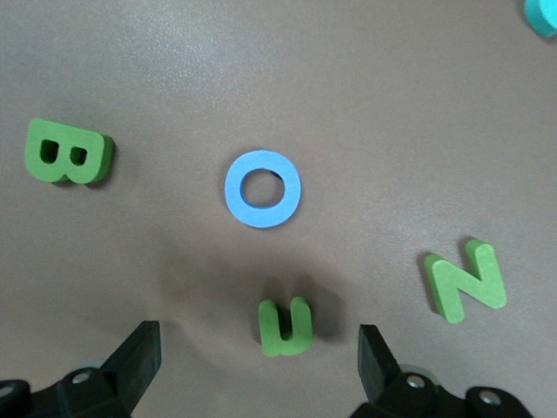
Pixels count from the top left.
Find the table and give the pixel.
x=348, y=104
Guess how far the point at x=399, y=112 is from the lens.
approximately 147 millimetres
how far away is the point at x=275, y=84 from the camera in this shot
approximately 145 millimetres
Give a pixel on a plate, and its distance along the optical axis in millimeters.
I don't see any plate in this image.
